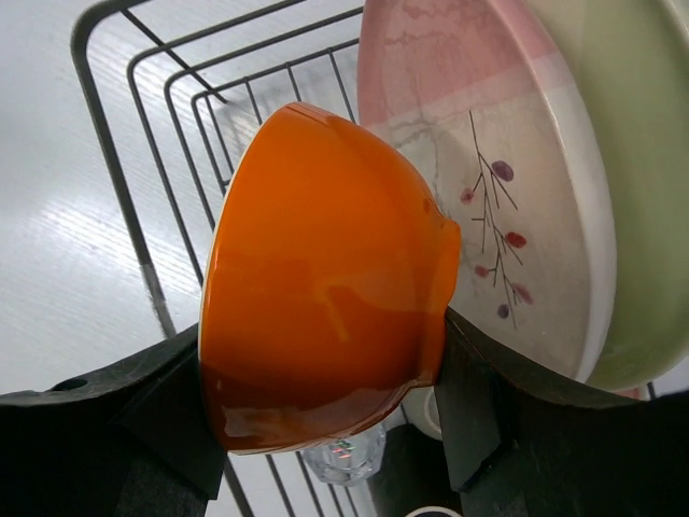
Q: What size is the orange bowl along its longest edge?
A: 8.9 centimeters
Q: closer one? the dish rack / the orange bowl
A: the orange bowl
